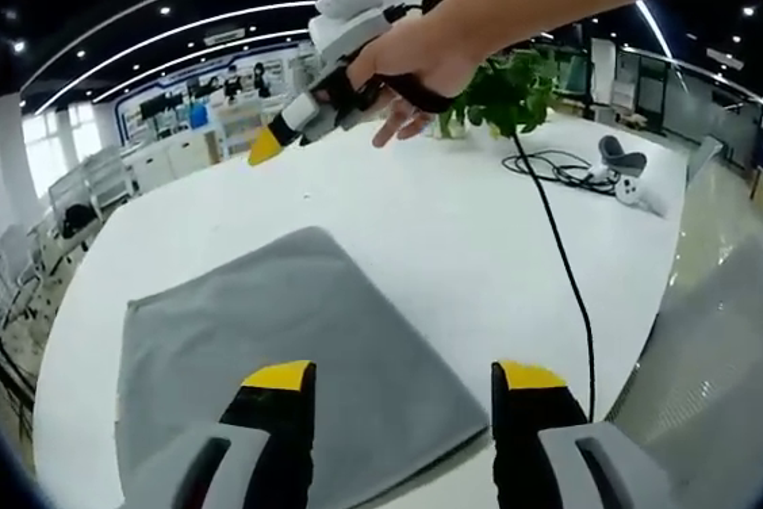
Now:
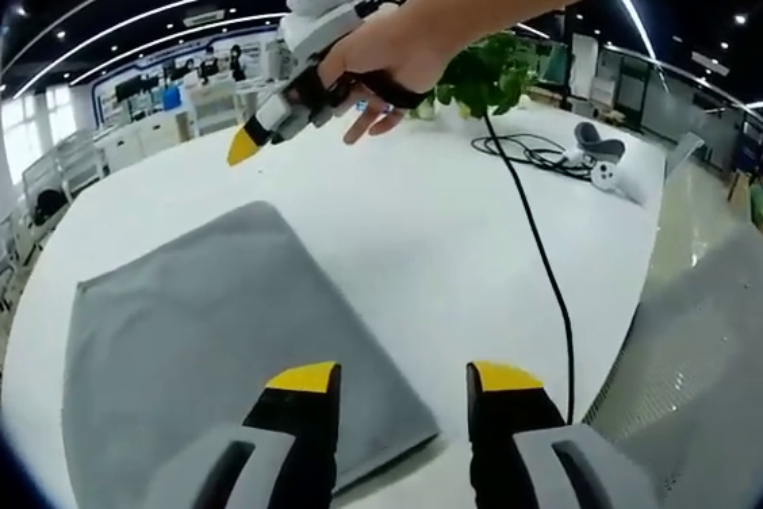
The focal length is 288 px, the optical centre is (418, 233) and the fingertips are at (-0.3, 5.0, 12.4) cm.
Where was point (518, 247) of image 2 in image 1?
[548, 264]
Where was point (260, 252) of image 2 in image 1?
[317, 273]
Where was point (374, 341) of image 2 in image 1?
[430, 353]
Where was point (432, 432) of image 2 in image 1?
[479, 428]
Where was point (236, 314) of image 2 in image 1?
[301, 332]
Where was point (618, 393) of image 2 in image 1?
[640, 394]
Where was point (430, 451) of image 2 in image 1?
[478, 445]
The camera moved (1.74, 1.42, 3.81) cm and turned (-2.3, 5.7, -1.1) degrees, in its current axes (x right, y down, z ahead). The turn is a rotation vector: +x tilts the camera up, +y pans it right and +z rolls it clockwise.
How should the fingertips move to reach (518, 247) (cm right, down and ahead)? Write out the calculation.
In image 1: (548, 264)
Lens distortion: small
With the camera's turn undone = (548, 264) rotated by (2.3, -5.7, 1.1) degrees = (514, 253)
Shift in y = 253 - 247 = 6 px, too small to triangulate
Depth ≈ 33.3 cm
Right of the camera ≈ 12.2 cm
Down from the camera ≈ 1.6 cm
Offset = (right, down, depth) - fingertips = (12.2, 1.6, 33.3) - (-0.3, 5.0, 12.4) = (12.5, -3.4, 20.9) cm
Is that point where the fingertips would close? no
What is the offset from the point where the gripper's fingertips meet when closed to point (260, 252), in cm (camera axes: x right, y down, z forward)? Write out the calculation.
In image 1: (317, 273)
Lens distortion: too large to triangulate
Depth ≈ 28.3 cm
Right of the camera ≈ -17.4 cm
Down from the camera ≈ 2.1 cm
Offset = (right, down, depth) - fingertips = (-17.4, 2.1, 28.3) - (-0.3, 5.0, 12.4) = (-17.1, -2.9, 15.9) cm
Is that point where the fingertips would close? no
